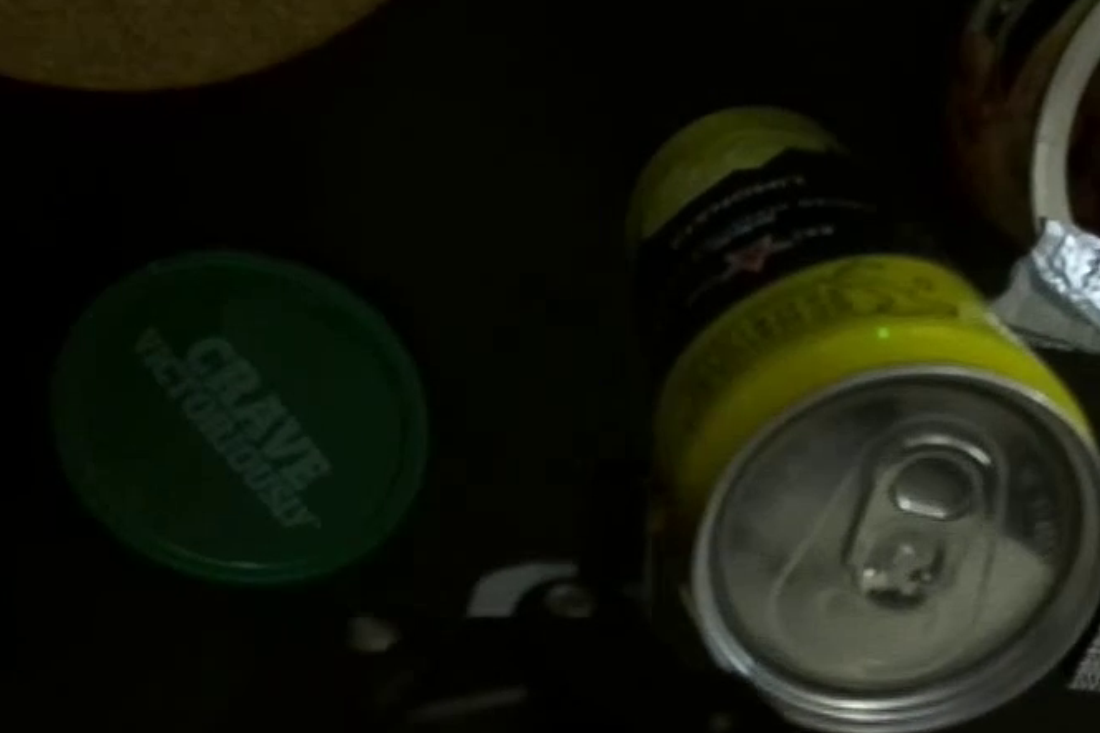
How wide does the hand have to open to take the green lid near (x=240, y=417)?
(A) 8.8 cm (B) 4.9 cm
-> A
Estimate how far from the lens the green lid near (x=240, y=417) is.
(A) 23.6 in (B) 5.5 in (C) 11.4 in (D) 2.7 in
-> C
